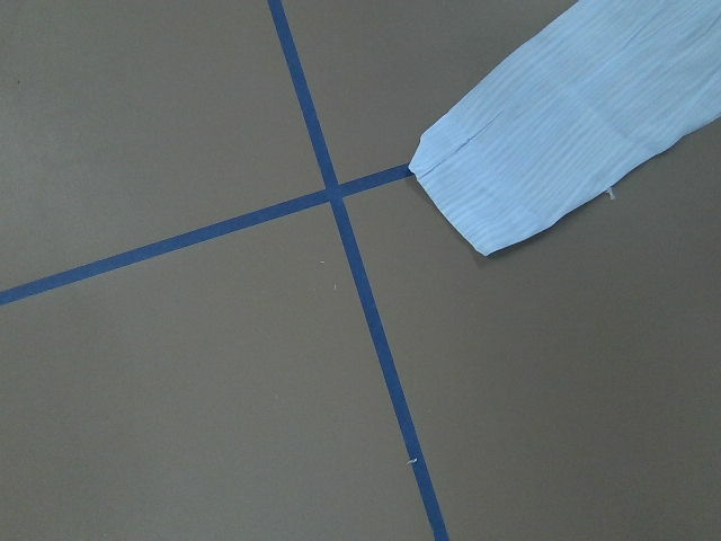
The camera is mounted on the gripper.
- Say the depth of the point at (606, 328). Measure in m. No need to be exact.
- Roughly 0.38 meters.
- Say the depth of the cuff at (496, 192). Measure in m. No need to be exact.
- Roughly 0.38 meters.
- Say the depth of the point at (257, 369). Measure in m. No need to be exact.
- Roughly 0.39 meters.
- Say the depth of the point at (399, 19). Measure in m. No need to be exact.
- Roughly 0.40 meters.
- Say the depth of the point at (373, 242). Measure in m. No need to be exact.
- Roughly 0.39 meters.
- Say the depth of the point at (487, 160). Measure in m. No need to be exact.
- Roughly 0.39 meters.
